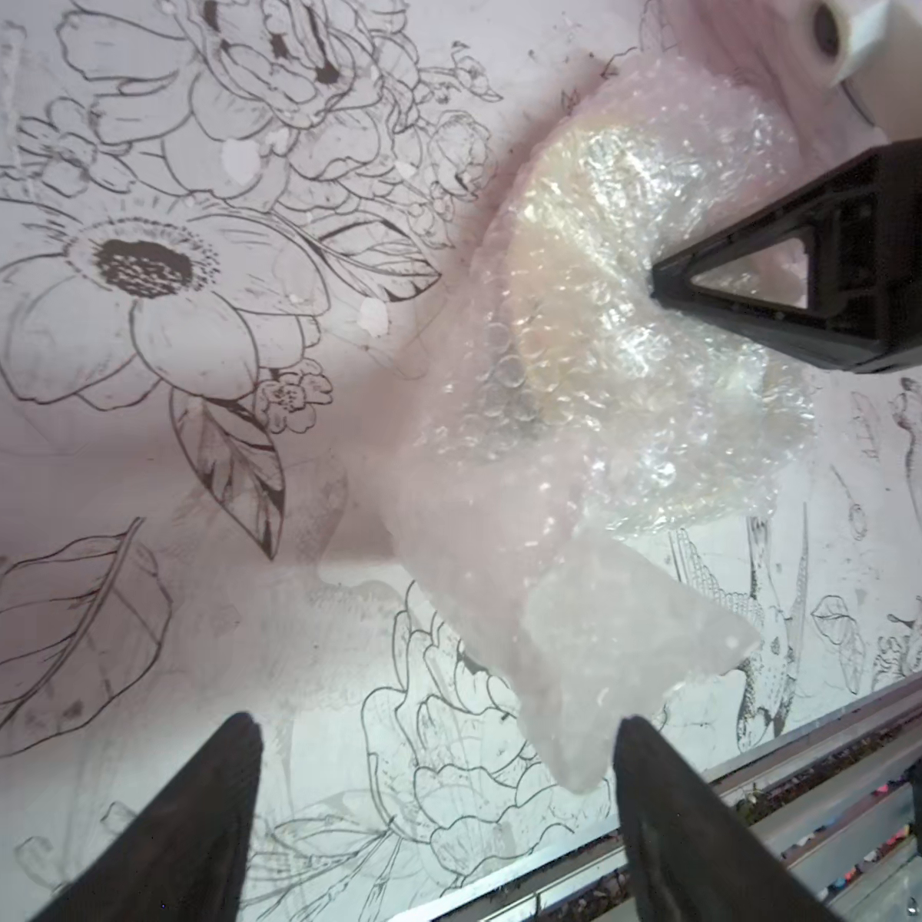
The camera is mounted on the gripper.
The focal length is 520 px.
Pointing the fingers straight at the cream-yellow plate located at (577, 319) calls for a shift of five centimetres right and four centimetres up.
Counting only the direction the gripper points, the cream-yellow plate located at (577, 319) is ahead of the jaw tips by thirteen centimetres.
